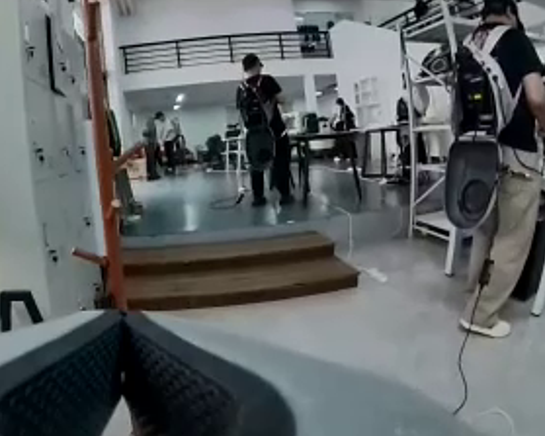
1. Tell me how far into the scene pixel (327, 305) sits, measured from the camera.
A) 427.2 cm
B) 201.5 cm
B
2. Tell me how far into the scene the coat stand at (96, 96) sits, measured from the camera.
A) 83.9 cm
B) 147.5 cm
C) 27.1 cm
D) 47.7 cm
D
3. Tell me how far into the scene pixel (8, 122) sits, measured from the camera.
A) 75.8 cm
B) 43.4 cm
A
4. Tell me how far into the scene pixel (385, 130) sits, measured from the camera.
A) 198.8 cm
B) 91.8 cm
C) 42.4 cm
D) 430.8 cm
D
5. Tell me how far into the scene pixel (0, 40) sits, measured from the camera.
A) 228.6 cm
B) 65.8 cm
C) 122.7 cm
B
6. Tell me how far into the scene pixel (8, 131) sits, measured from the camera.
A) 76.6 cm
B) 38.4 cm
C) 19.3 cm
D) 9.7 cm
A
